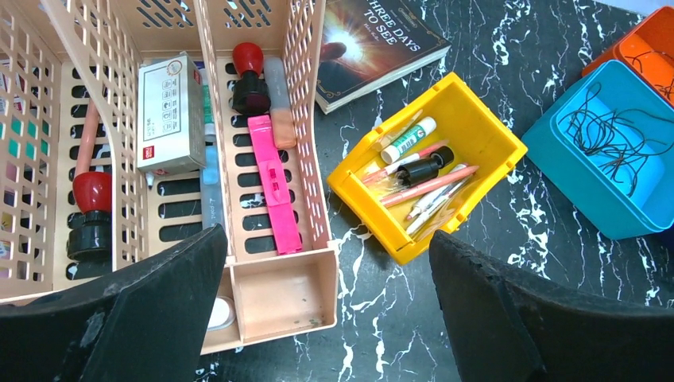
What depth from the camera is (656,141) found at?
495 mm

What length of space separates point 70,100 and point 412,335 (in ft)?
1.41

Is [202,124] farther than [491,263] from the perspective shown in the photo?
Yes

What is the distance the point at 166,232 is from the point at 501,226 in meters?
0.38

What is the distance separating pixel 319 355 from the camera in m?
0.33

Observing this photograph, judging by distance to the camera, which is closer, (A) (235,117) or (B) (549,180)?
(A) (235,117)

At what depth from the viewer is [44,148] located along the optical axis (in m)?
0.32

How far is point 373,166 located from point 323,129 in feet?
0.25

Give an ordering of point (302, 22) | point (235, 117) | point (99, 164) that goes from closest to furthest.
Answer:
point (302, 22) < point (99, 164) < point (235, 117)

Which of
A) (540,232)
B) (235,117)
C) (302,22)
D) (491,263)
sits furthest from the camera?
(540,232)

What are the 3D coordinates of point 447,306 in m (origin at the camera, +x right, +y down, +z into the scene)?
(0.043, 0.041, 0.126)

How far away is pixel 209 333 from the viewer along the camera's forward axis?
29.6cm

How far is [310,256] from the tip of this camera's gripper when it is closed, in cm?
16.0

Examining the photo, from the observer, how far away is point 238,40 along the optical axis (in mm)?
387

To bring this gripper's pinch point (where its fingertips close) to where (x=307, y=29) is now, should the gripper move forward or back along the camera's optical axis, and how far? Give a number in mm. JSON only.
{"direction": "forward", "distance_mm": 130}

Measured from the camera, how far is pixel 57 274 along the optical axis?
0.30m

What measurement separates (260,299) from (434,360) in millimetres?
190

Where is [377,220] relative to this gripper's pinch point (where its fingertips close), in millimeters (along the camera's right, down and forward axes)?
(49, 9, 200)

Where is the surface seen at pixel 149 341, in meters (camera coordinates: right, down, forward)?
(-0.046, 0.038, 0.087)

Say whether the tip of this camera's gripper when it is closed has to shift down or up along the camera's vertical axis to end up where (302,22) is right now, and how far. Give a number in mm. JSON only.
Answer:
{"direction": "up", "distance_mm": 167}

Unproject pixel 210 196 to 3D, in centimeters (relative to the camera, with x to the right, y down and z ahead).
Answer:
(-12.1, 0.3, 34.5)

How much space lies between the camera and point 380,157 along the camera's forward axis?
41.1 cm

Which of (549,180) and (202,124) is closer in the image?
(202,124)

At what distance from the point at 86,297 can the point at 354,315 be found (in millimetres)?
307

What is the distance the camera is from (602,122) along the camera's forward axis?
0.50m

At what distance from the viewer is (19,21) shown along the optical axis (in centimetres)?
29.4

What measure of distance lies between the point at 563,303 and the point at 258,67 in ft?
1.25
